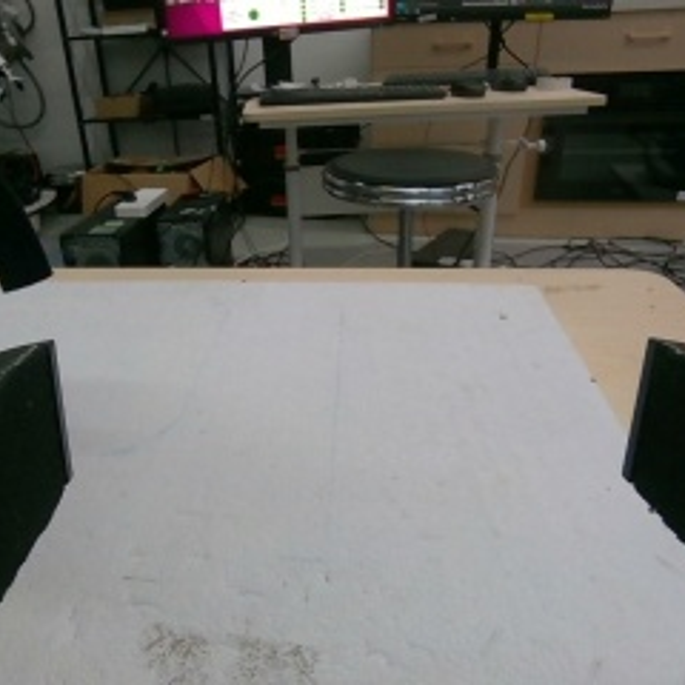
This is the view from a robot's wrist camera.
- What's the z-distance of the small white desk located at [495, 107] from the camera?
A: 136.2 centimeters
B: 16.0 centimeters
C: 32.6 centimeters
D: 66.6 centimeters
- A: 136.2 centimeters
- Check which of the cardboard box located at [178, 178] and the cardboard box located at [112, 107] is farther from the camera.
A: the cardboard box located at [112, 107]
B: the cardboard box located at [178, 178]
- A: the cardboard box located at [112, 107]
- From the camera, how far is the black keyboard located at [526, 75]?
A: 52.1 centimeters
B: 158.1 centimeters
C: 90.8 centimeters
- B: 158.1 centimeters
